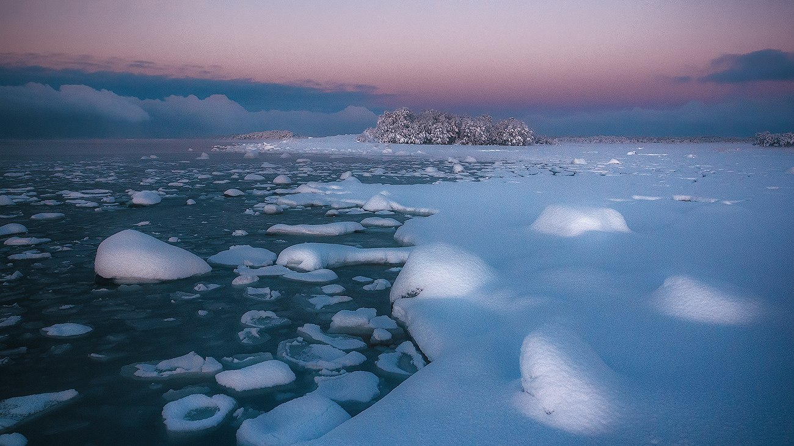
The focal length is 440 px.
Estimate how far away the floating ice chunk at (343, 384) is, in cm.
249.2
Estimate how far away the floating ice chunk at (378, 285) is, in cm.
415.2
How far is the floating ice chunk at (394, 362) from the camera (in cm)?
279.3
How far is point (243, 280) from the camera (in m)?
4.184
